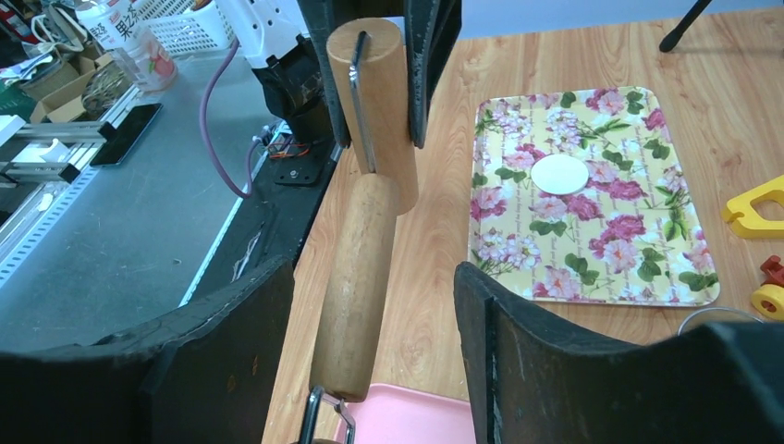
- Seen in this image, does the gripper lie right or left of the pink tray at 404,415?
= left
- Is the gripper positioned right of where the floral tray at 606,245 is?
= No
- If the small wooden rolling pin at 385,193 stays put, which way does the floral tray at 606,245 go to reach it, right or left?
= left
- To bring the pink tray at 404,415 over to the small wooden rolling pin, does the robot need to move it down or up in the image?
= up
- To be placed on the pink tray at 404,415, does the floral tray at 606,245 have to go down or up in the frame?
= down
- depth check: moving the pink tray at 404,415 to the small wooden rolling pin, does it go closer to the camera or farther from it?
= closer
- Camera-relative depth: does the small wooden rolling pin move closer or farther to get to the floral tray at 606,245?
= farther
